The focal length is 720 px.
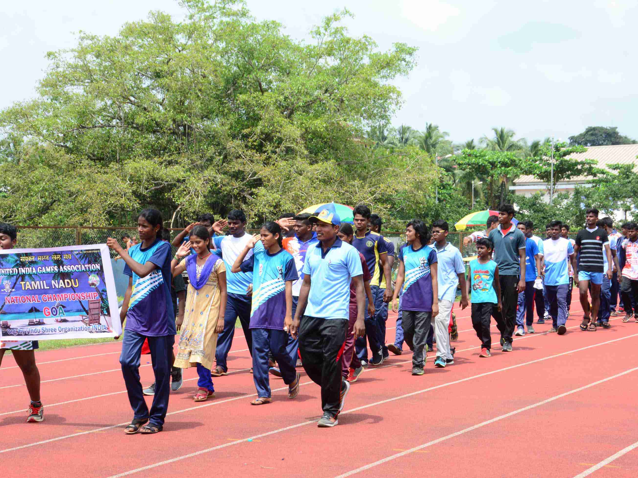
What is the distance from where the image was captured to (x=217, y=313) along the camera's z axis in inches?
289

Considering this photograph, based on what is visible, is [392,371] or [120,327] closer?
[120,327]

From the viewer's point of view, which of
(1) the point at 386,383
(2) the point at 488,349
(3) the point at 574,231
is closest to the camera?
(1) the point at 386,383

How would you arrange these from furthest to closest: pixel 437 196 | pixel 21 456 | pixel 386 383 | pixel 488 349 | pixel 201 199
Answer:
1. pixel 437 196
2. pixel 201 199
3. pixel 488 349
4. pixel 386 383
5. pixel 21 456

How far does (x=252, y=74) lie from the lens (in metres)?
27.9

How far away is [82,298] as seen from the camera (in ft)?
20.5

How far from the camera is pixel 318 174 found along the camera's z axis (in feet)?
84.7

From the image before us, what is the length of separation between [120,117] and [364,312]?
74.4ft

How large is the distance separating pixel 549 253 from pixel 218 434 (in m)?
8.82

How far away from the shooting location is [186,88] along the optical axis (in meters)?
26.2

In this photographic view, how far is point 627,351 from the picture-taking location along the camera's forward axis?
1048 cm

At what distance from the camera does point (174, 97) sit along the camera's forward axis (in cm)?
2652

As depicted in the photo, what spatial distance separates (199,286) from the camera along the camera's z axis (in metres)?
7.32

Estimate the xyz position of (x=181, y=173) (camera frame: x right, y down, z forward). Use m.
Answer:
(-4.73, -2.27, 24.96)

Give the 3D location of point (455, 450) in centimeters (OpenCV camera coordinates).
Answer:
(101, 156, 531)

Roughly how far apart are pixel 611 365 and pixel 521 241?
2352 mm

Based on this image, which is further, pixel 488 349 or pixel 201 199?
pixel 201 199

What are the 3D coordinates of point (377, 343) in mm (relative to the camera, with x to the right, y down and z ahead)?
(766, 1368, 9441)

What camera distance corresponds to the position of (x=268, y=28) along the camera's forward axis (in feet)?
93.4

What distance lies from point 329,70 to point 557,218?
1855 cm

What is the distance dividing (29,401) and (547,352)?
275 inches

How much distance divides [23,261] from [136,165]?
18840 millimetres

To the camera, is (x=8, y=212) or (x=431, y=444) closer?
(x=431, y=444)
